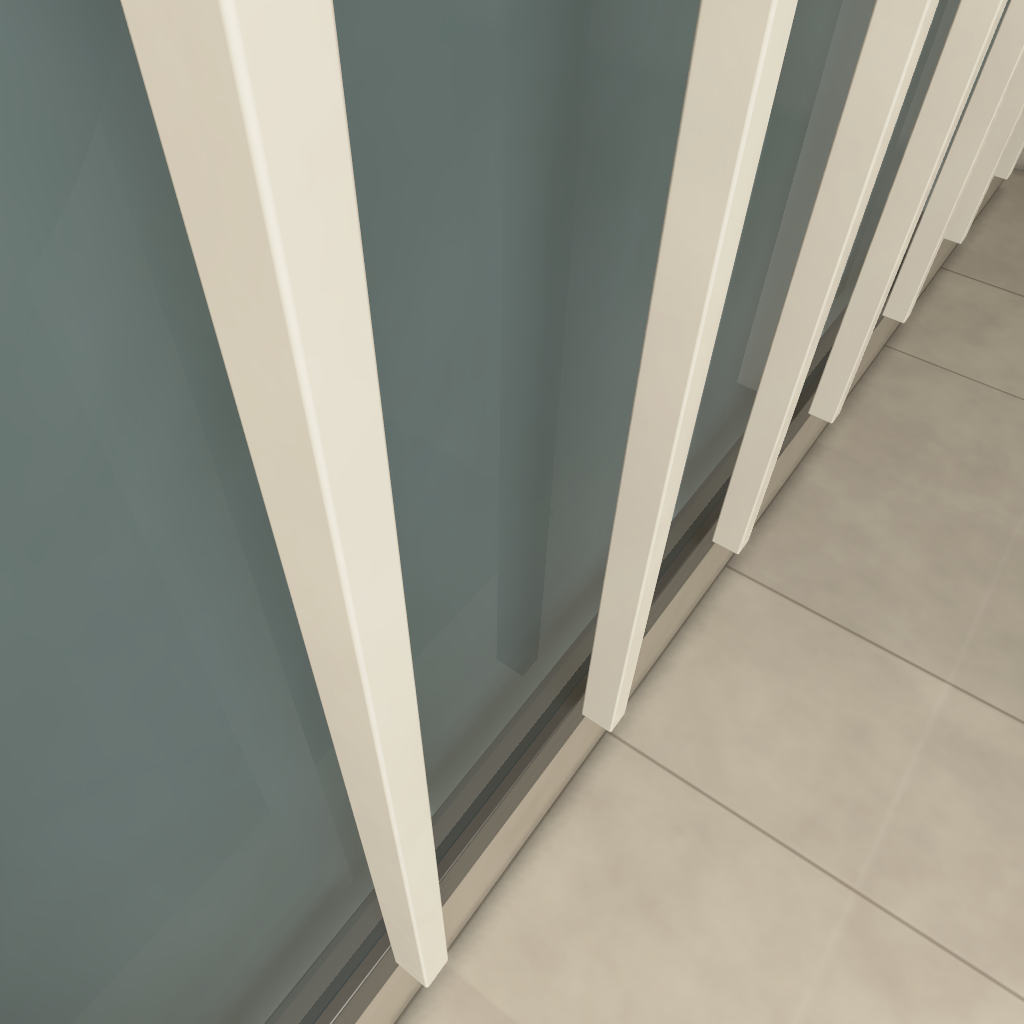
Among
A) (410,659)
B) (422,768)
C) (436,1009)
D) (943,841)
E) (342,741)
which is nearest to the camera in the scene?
(410,659)

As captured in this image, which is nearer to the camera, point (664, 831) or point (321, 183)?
point (321, 183)

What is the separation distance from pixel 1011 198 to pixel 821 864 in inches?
92.71

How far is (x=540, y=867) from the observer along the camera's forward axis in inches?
52.63

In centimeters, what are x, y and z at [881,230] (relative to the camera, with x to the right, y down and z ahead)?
(34.8, -26.5, 81.8)

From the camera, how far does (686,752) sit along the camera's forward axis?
1469mm

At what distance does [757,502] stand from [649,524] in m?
0.308

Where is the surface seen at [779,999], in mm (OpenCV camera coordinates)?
(377, 688, 1223)

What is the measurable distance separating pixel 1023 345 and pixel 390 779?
239.7 cm

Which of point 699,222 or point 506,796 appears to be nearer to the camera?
point 699,222

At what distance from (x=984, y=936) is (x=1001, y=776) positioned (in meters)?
0.278

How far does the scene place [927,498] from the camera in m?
1.873

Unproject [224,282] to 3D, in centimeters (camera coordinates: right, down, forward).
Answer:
(-6.2, -4.9, 18.7)

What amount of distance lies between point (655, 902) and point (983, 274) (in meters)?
2.041

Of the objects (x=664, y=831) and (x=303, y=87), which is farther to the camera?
(x=664, y=831)

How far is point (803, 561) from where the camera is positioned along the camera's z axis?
5.741ft

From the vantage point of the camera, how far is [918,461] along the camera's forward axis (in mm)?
1948

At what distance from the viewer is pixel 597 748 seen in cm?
147.0

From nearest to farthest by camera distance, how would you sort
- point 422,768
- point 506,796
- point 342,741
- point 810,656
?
point 342,741 < point 422,768 < point 506,796 < point 810,656

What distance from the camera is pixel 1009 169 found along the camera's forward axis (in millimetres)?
1362

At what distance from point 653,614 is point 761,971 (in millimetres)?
687

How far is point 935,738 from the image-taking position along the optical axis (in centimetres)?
149.6

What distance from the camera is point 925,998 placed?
1.228 m
